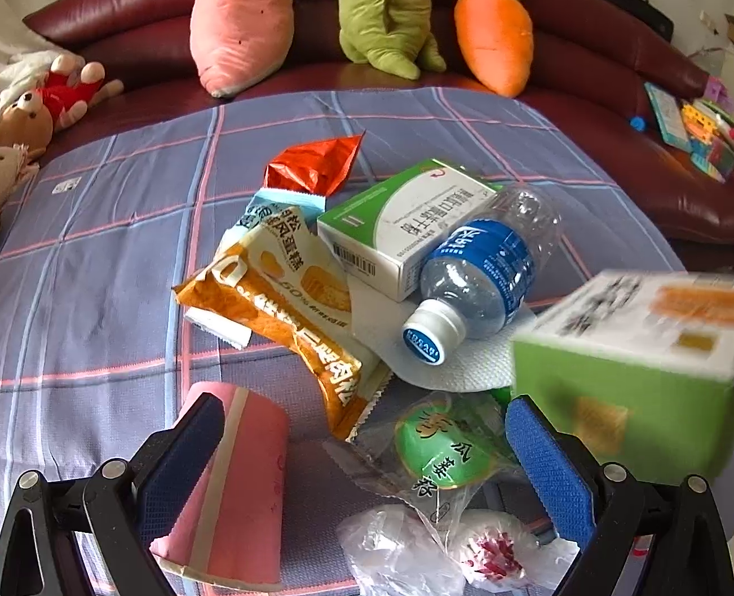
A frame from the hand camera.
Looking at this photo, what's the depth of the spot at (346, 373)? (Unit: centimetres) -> 15.6
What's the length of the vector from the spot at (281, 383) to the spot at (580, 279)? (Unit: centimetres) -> 26.1
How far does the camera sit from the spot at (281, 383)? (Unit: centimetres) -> 19.8
